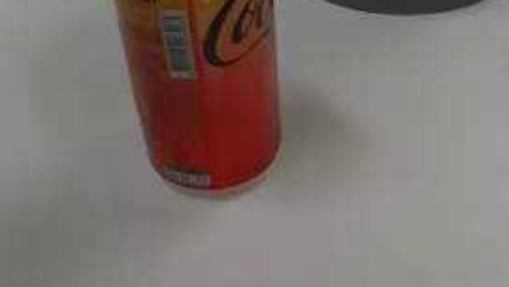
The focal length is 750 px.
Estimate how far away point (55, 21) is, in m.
0.477
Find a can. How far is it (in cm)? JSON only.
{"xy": [193, 0], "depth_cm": 27.7}
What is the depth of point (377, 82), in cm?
40.6
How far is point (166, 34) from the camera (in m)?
0.288
